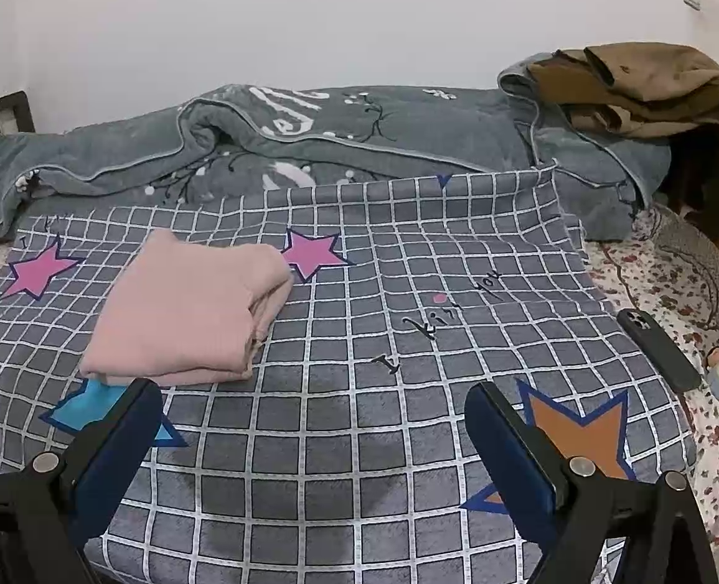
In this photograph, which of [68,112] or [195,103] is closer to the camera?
[195,103]

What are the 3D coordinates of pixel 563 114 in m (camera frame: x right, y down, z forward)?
(0.380, -0.312, 0.571)

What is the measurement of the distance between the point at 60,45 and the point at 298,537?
4.596 ft

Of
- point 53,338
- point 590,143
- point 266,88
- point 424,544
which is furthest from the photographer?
point 266,88

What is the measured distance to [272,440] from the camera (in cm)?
29.5

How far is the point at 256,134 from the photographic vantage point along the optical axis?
628 mm

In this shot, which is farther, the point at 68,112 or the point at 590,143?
the point at 68,112

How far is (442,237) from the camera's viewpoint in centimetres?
58.6

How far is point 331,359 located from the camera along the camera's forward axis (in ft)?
1.212

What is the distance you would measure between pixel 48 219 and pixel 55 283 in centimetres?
18.8

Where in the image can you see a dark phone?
[659,351]

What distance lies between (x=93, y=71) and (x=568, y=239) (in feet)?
4.300

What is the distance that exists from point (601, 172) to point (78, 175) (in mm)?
983

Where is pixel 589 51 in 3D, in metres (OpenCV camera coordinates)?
(0.441, -0.427, 0.507)

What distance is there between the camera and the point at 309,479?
0.274 m

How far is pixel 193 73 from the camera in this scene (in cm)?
85.9

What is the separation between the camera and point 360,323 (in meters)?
0.417

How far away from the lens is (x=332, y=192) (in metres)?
0.616
